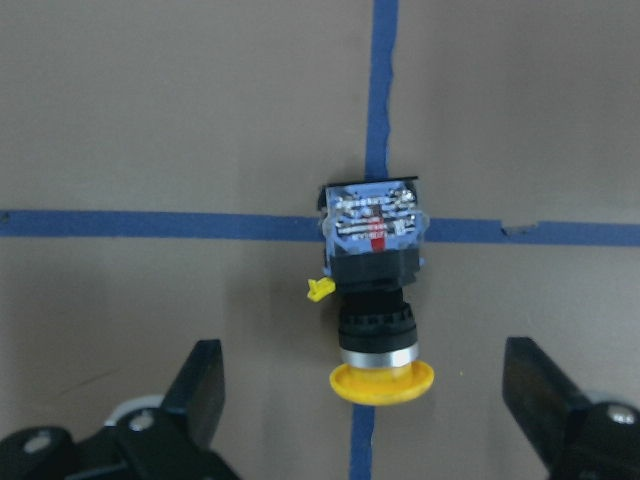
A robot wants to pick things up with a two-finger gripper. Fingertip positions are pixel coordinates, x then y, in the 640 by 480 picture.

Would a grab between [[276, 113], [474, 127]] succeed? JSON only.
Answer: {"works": false, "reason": "misses"}

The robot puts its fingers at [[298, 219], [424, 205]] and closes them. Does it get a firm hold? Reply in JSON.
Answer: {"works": true}

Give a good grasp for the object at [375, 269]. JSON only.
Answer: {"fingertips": [[286, 275], [429, 303]]}

